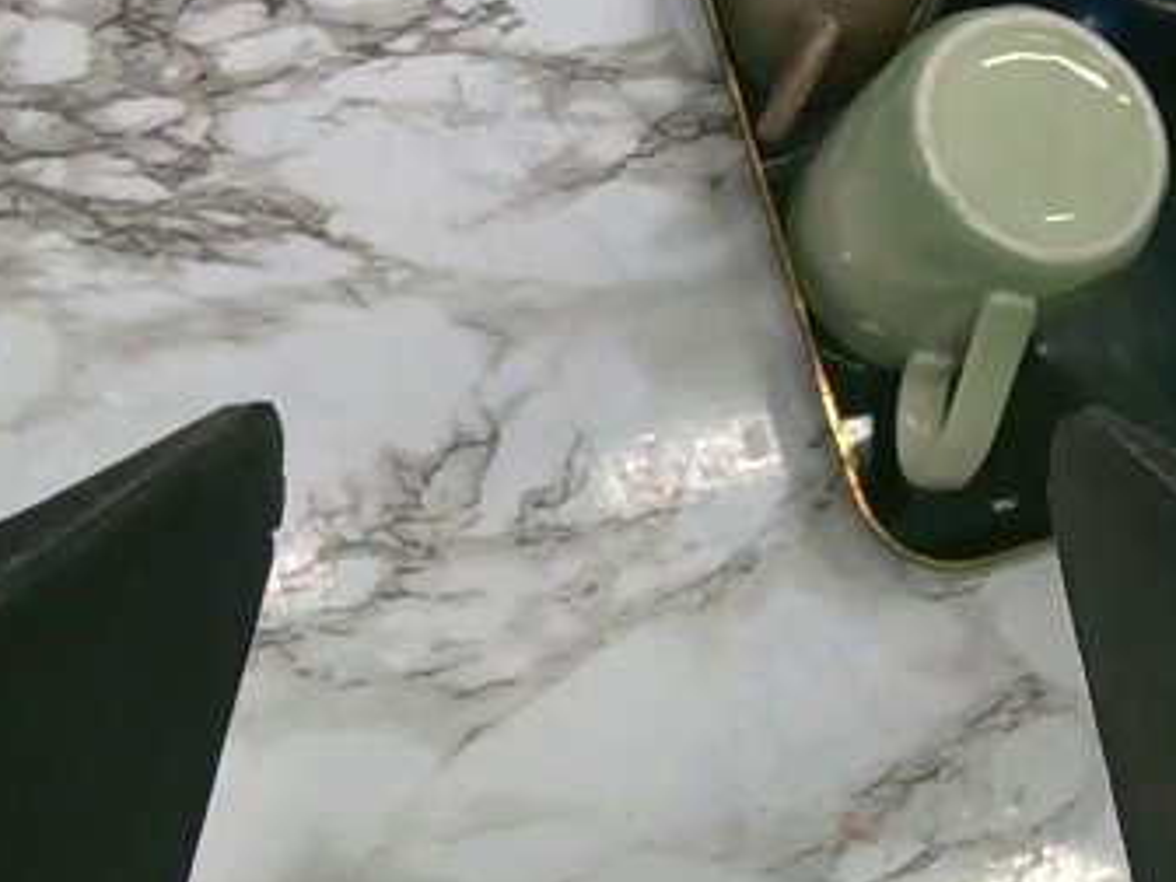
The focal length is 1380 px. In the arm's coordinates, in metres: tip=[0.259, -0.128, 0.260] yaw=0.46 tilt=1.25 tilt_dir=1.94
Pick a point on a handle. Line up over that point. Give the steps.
Handle: pixel (946, 428)
Going straight down, the gripper lands at: (458, 650)
Gap right in the picture: about 0.121 m
Gap up in the picture: about 0.056 m
Picture right, in the arm's axes = (cos(yaw), sin(yaw)) = (cos(0.46), sin(0.46)) = (0.896, 0.444)
Picture up, in the arm's axes = (-sin(yaw), cos(yaw)) = (-0.444, 0.896)
Move = gap right * picture right + gap up * picture up = 0.121 * (0.896, 0.444) + 0.056 * (-0.444, 0.896) = (0.084, 0.104) m
Target = tip + move = (0.259, -0.128) + (0.084, 0.104) = (0.343, -0.024) m
Length of the move = sqrt(0.084^2 + 0.104^2) = 0.134 m
Lined up to begin with (within 0.02 m)? 0.134 >= 0.02, so no
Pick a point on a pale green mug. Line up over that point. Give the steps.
Pale green mug: pixel (995, 173)
Going straight down, the gripper lands at: (458, 650)
Gap right in the picture: about 0.119 m
Gap up in the picture: about 0.112 m
Picture right, in the arm's axes = (cos(yaw), sin(yaw)) = (cos(0.46), sin(0.46)) = (0.896, 0.444)
Picture up, in the arm's axes = (-sin(yaw), cos(yaw)) = (-0.444, 0.896)
Move = gap right * picture right + gap up * picture up = 0.119 * (0.896, 0.444) + 0.112 * (-0.444, 0.896) = (0.057, 0.153) m
Target = tip + move = (0.259, -0.128) + (0.057, 0.153) = (0.316, 0.025) m
Length of the move = sqrt(0.057^2 + 0.153^2) = 0.163 m
Lined up to begin with (within 0.02 m)? 0.163 >= 0.02, so no
